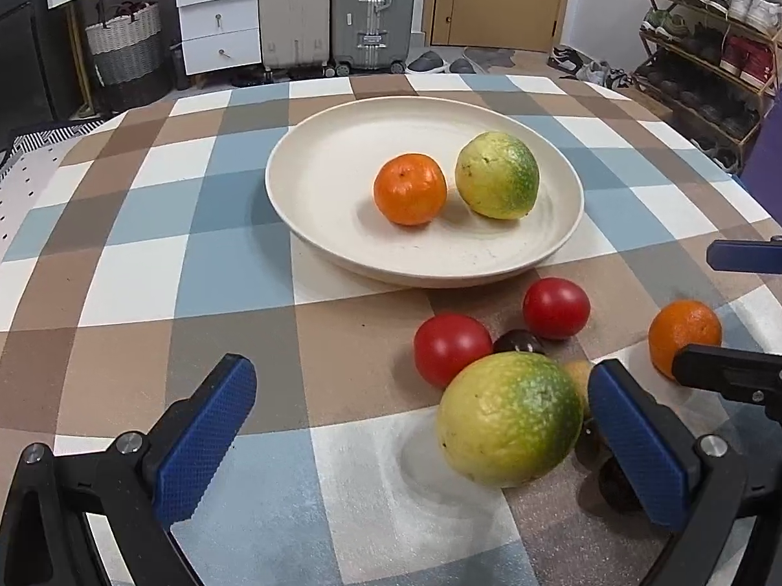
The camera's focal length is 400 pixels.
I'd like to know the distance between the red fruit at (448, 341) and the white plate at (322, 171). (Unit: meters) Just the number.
0.163

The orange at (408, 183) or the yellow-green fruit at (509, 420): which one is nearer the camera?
yellow-green fruit

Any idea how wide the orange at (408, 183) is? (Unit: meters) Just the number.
0.040

